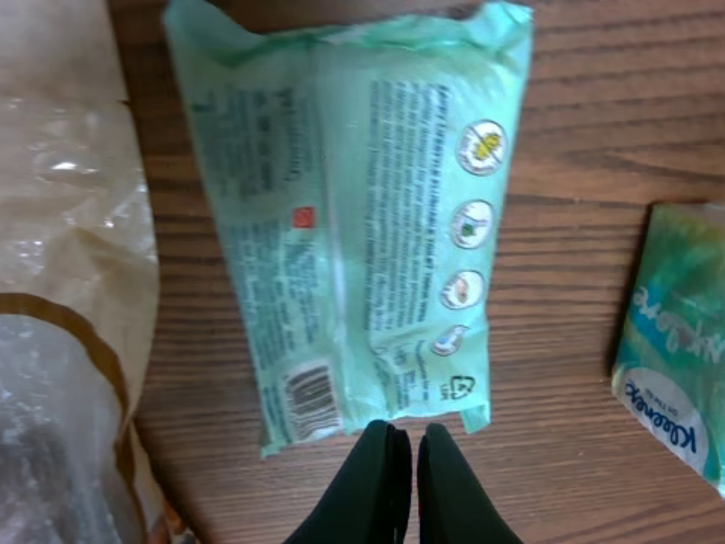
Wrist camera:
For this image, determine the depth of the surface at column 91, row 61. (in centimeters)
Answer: Roughly 12.3 centimeters.
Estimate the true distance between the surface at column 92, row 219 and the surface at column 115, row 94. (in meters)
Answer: About 0.034 meters, straight-line.
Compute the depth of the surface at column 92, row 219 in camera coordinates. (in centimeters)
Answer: 13.9 centimeters.
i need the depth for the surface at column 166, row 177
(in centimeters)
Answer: That's 13.6 centimeters.
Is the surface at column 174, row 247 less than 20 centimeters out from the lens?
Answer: Yes.
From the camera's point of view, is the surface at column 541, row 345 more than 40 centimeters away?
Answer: No.
